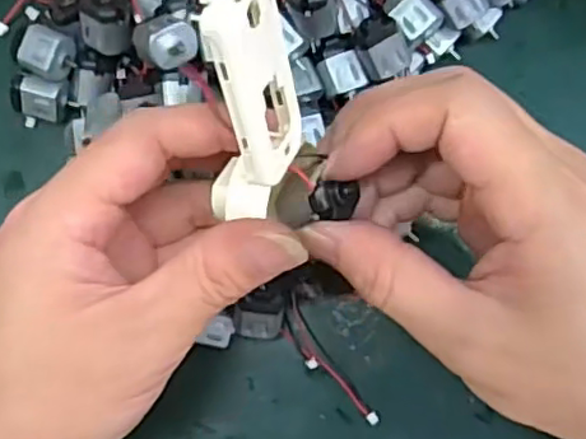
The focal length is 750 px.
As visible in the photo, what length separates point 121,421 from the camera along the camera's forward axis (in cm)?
22.3

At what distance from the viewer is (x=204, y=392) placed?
1.066ft

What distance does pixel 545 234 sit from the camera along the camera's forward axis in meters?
0.196

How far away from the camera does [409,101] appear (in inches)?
7.99

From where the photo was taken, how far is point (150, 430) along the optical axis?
0.321 metres

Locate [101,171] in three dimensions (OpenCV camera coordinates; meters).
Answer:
(-0.056, -0.014, 0.221)

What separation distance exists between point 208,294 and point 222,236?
0.058 feet

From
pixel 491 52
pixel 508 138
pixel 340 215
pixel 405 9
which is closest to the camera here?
pixel 508 138

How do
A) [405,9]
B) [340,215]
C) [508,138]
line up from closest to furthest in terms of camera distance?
[508,138]
[340,215]
[405,9]

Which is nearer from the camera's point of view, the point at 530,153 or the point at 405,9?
the point at 530,153

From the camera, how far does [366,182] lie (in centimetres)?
24.0

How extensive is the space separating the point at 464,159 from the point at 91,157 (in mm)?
107

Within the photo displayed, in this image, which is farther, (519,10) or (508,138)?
(519,10)

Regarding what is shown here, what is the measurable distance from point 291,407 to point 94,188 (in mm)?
149

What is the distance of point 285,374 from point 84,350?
0.128 meters

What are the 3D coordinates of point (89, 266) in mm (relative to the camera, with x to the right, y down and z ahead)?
(-59, 14, 220)

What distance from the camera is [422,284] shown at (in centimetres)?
21.5

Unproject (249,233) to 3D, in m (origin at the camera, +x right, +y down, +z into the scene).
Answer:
(-0.012, 0.004, 0.212)

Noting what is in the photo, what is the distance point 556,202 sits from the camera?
0.636 feet

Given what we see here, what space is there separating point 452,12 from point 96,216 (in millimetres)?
176

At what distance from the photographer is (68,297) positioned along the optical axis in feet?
0.706

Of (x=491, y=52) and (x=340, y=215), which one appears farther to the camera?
(x=491, y=52)
